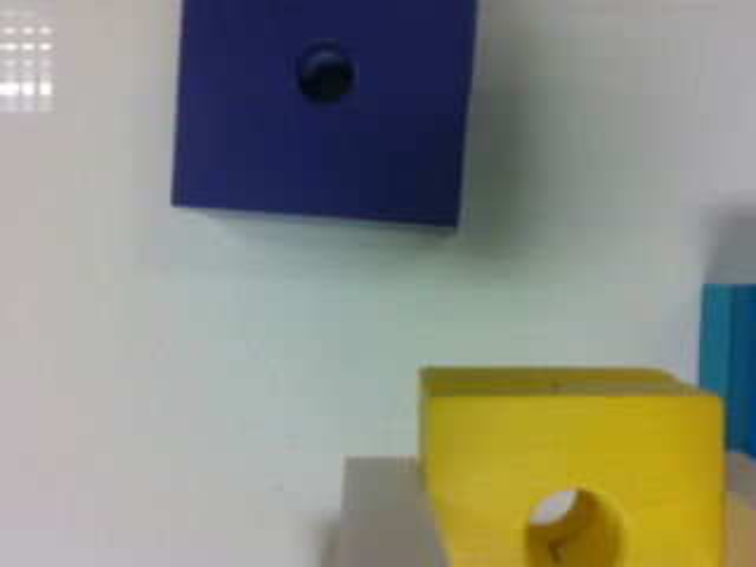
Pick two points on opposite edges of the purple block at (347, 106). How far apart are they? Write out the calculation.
Actual size ≈ 7.8 cm
Endpoints: (180, 95), (465, 114)
Size in the image = √((465 - 180)² + (114 - 95)²) = 286 px
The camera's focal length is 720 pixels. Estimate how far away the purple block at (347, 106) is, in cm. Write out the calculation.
Depth = focal length · actual size / size in the image = 720 · 7.8 / 286 = 19.6 cm
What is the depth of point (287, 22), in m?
0.198
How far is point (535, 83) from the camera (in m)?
0.227
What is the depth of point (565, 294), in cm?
23.0
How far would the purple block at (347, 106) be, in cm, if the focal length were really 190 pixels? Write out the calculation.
Depth = focal length · actual size / size in the image = 190 · 7.8 / 286 = 5.2 cm
